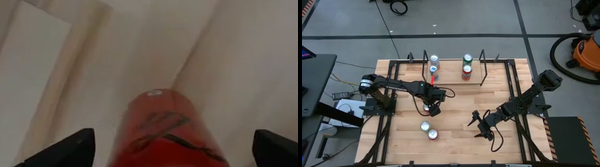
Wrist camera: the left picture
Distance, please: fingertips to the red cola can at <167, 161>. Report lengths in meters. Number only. 0.009
